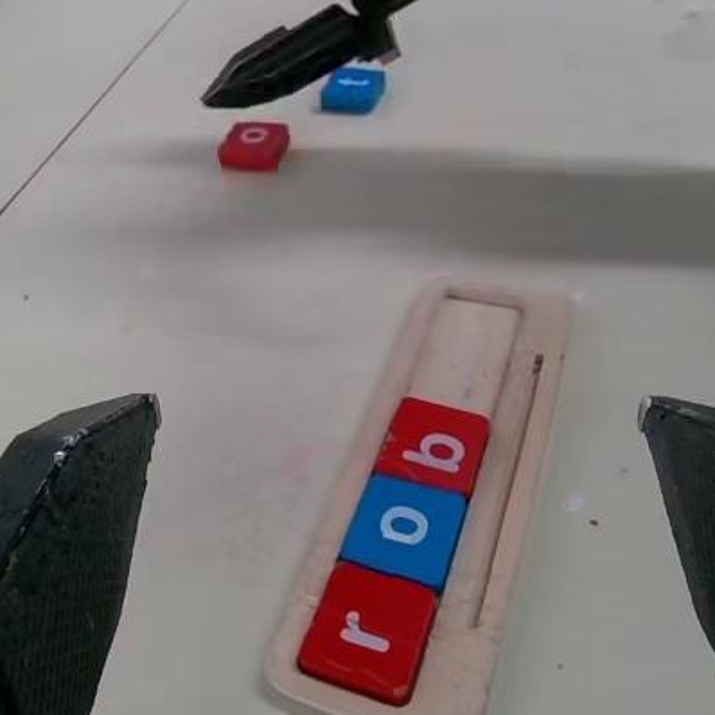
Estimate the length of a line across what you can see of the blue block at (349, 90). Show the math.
Physical span: about 3.1 cm
Edges: (324, 88), (381, 93)
Span in pixels = sqrt((381 - 324)^2 + (93 - 88)^2) = 57 px
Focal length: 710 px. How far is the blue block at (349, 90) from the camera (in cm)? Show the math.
Depth = focal length * physical span / span in pixels = 710 * 3.1 / 57 = 38.6 cm
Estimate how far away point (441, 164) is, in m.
0.341
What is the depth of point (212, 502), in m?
0.227
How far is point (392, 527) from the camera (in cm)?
21.1
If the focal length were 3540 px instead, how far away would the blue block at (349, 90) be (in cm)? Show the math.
Depth = focal length * physical span / span in pixels = 3540 * 3.1 / 57 = 192.5 cm
